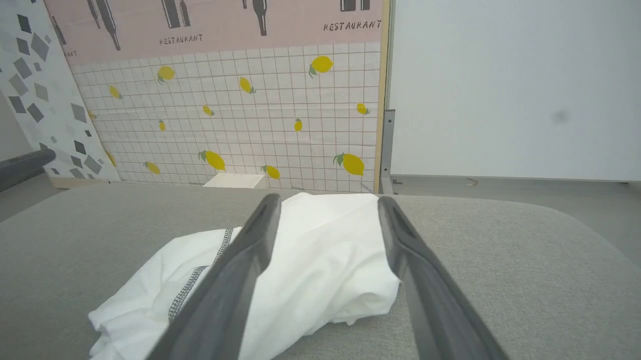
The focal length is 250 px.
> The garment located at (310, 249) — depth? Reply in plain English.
Relative to the camera, the garment located at (310, 249) sits at a depth of 249 mm.
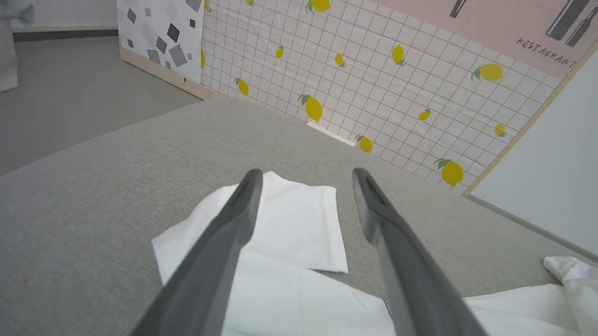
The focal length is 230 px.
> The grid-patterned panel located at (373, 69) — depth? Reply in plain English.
Relative to the camera, the grid-patterned panel located at (373, 69) sits at a depth of 803 mm.
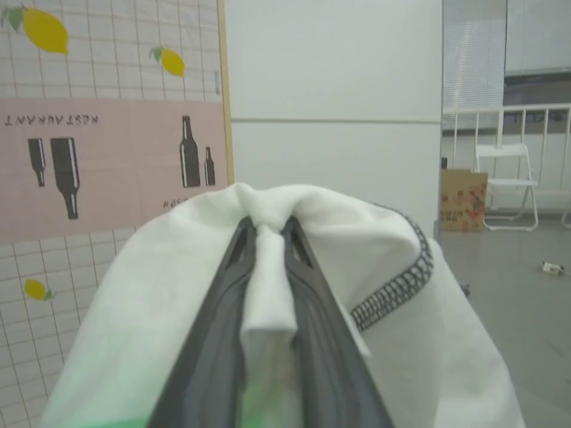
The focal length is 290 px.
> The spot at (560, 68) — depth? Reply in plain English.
Relative to the camera, the spot at (560, 68) sits at a depth of 3012 mm.
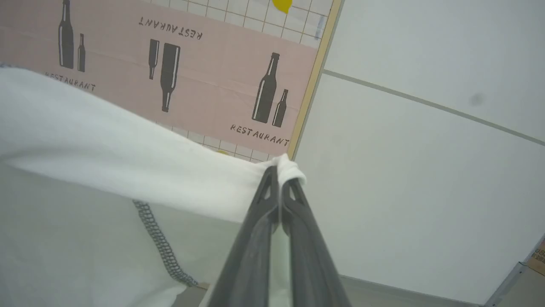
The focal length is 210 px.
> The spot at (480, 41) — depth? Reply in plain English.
Relative to the camera, the spot at (480, 41) sits at a depth of 649 mm.
